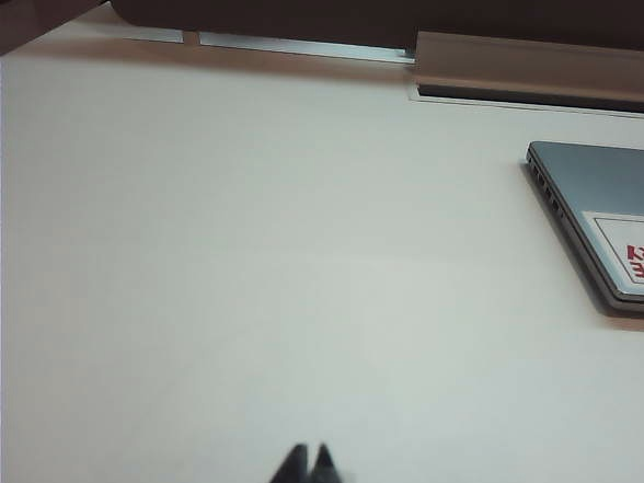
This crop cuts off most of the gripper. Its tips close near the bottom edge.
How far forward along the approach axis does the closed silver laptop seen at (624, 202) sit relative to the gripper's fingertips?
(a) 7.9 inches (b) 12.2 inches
b
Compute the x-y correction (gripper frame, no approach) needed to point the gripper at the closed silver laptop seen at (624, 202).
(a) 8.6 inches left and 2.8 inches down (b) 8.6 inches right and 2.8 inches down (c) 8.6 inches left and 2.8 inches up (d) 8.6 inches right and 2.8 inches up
b
